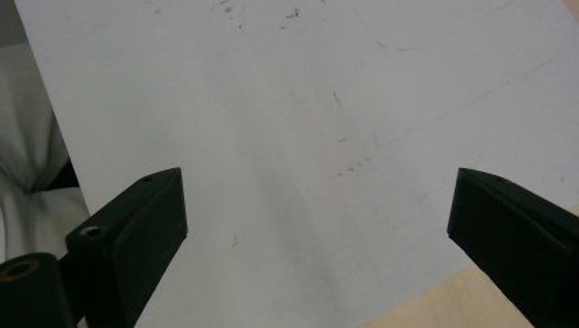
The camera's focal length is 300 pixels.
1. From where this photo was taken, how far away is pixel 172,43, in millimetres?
283
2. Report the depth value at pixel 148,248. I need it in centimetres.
7.3
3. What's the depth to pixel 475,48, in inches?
11.4
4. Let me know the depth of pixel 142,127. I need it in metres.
0.264
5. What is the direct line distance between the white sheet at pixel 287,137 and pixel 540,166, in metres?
0.229
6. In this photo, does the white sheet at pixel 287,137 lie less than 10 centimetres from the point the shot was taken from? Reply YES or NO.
NO
